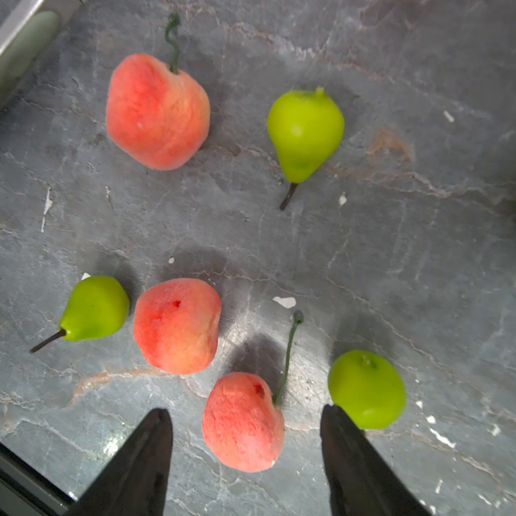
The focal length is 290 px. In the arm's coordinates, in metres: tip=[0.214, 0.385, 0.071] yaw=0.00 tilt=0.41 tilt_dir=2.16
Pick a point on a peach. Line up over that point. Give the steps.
Peach: pixel (242, 422)
Where the gripper would land: (269, 343)
Gap right in the image ≈ -0.007 m
Gap up in the image ≈ -0.020 m
Image right, in the arm's axes = (cos(yaw), sin(yaw)) = (cos(0.00), sin(0.00)) = (1.000, 0.000)
Image up, in the arm's axes = (-sin(yaw), cos(yaw)) = (0.000, 1.000)
Move = gap right × image right + gap up × image up = -0.007 × (1.000, 0.000) + (-0.020) × (0.000, 1.000) = (-0.007, -0.020) m
Target = tip + move = (0.214, 0.385) + (-0.007, -0.020) = (0.207, 0.365) m
Distance to move = √((-0.007)² + (-0.020)²) = 0.021 m
Lined up already (within 0.02 m)? 0.021 ≥ 0.02, so no
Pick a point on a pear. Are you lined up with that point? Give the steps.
Pear: pixel (367, 388)
Where the gripper would land: (269, 343)
Gap right in the image ≈ 0.044 m
Gap up in the image ≈ -0.004 m
Image right, in the arm's axes = (cos(yaw), sin(yaw)) = (cos(0.00), sin(0.00)) = (1.000, 0.000)
Image up, in the arm's axes = (-sin(yaw), cos(yaw)) = (0.000, 1.000)
Move = gap right × image right + gap up × image up = 0.044 × (1.000, 0.000) + (-0.004) × (0.000, 1.000) = (0.044, -0.004) m
Target = tip + move = (0.214, 0.385) + (0.044, -0.004) = (0.258, 0.381) m
Distance to move = √(0.044² + (-0.004)²) = 0.044 m
Lined up (within 0.02 m)? 0.044 ≥ 0.02, so no
